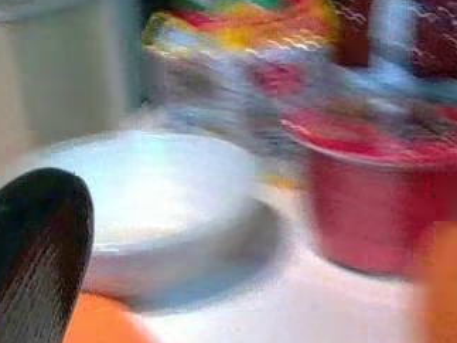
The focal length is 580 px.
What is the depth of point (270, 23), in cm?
45.1
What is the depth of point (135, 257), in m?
0.270
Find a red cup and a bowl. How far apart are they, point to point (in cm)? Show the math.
Red cup: at (381, 187), depth ≈ 31.4 cm
Bowl: at (173, 194), depth ≈ 38.9 cm
Offset in the image plane ≈ 12.1 cm
Depth offset = 38.9 − 31.4 = 7.5 cm
Straight-line distance = √(offset in the image plane² + depth offset²) = √(12.1² + 7.5²) = 14.2 cm
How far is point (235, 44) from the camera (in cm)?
44.0
